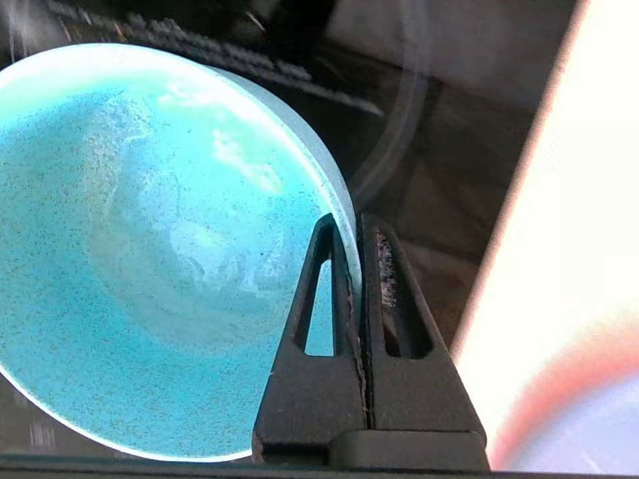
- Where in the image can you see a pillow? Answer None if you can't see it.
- None
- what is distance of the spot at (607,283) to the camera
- 22.4 cm.
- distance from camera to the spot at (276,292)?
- 19.0 cm.
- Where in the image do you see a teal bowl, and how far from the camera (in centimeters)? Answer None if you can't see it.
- (98,253), 18.1 cm
